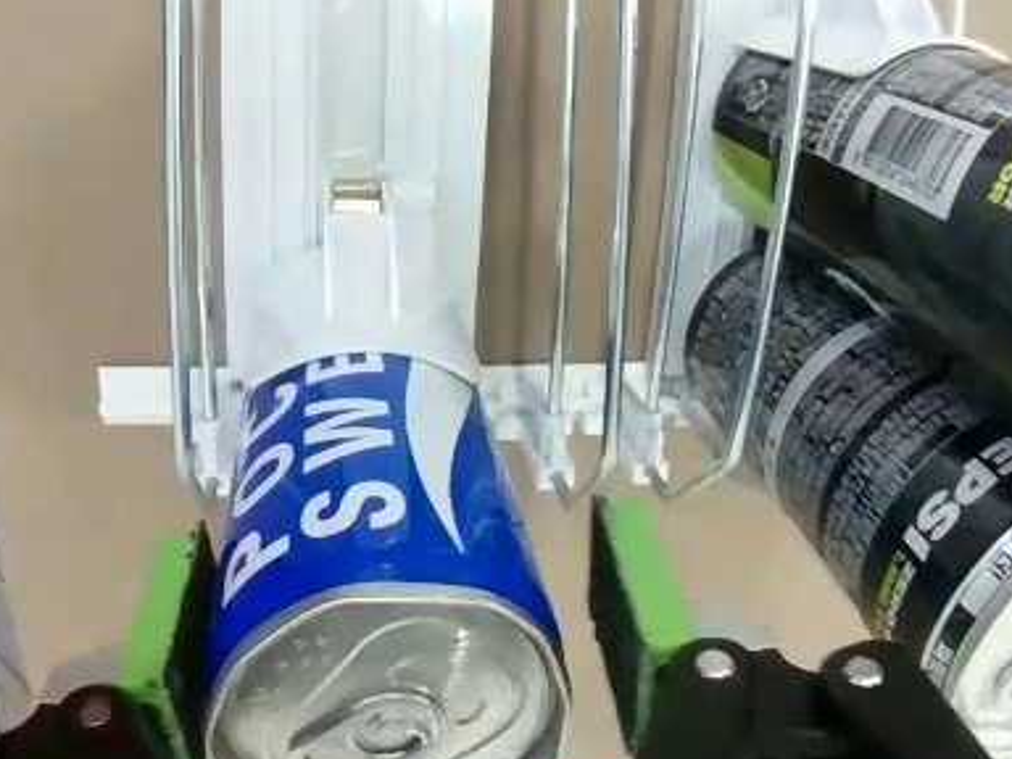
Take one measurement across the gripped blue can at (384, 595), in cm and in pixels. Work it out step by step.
Actual span ≈ 4.3 cm
Endpoints: (220, 595), (544, 595)
Span in the image = 544 - 220 = 324 px
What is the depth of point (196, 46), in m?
0.221
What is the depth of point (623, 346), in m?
0.255
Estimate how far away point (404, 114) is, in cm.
22.8
